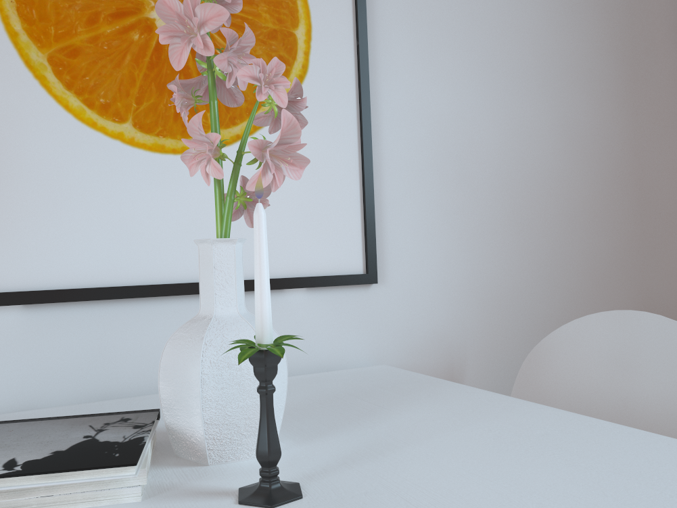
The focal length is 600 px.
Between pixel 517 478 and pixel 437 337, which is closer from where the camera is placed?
pixel 517 478

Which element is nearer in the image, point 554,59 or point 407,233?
point 407,233

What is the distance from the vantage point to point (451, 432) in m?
0.72

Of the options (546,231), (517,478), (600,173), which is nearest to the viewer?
(517,478)

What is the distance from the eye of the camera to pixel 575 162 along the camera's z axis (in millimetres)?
1517

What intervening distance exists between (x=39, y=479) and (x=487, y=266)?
1.06 m

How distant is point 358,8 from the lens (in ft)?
3.99

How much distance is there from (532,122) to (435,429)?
959 millimetres

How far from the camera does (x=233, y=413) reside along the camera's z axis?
63cm

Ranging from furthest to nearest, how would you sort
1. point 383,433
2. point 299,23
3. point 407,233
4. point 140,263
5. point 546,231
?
1. point 546,231
2. point 407,233
3. point 299,23
4. point 140,263
5. point 383,433

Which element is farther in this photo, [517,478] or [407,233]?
[407,233]

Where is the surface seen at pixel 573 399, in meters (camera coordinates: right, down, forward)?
(0.45, 0.28, 1.15)

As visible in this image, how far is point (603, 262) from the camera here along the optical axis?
1.55 metres

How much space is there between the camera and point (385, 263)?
49.2 inches

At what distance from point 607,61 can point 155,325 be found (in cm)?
132

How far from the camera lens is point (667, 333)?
1043mm

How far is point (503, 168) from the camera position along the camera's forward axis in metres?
1.41

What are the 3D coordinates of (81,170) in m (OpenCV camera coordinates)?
(-0.42, -0.14, 0.97)

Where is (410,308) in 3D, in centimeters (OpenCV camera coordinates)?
(15, 12, 127)

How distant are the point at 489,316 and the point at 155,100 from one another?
85cm

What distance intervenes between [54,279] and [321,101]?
59 centimetres

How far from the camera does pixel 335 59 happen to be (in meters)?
1.20

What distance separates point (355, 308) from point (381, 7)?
635mm
